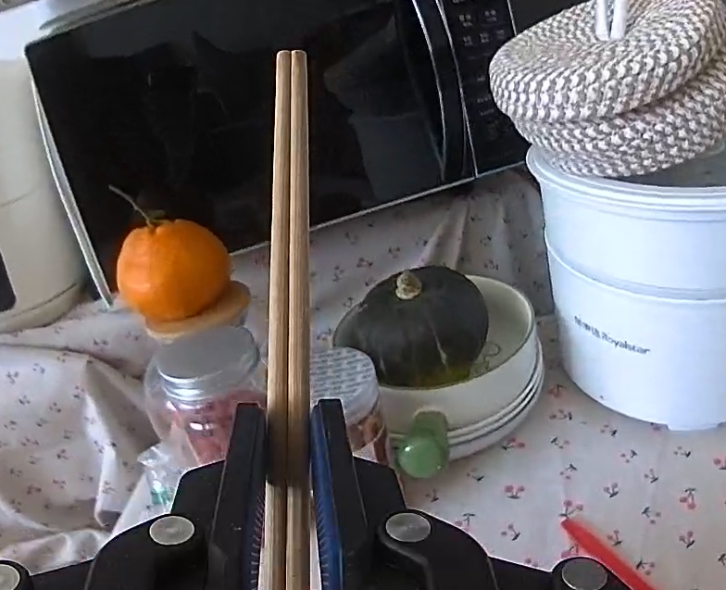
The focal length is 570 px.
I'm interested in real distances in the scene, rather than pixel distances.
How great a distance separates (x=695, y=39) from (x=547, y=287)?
0.44m

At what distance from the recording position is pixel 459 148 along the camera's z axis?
0.54 metres

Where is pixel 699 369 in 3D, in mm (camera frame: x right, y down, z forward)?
(226, 51, 330)

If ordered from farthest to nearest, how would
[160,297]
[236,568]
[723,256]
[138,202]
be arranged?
[138,202]
[160,297]
[723,256]
[236,568]

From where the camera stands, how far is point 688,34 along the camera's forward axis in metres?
0.25

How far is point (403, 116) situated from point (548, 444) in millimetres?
319

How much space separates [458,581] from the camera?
0.07 metres

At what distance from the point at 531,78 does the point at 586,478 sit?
0.26 meters

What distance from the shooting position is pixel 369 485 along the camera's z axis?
9.8 cm

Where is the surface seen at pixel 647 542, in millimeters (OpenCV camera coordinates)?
(180, 152, 299)

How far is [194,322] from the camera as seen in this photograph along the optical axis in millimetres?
391

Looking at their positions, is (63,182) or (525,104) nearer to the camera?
(525,104)

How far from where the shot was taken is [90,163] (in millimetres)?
445

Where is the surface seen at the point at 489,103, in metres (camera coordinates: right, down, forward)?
(0.128, -0.186, 0.531)

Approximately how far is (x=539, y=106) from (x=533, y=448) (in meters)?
0.24

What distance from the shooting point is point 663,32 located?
0.27 m

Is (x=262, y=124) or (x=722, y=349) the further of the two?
(x=262, y=124)

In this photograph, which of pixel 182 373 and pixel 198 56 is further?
pixel 198 56

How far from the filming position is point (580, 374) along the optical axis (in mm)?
413

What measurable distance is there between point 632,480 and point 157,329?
13.95 inches

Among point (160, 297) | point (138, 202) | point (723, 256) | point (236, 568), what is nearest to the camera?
point (236, 568)

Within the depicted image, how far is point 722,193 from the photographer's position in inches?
10.79

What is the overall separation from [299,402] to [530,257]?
572 mm
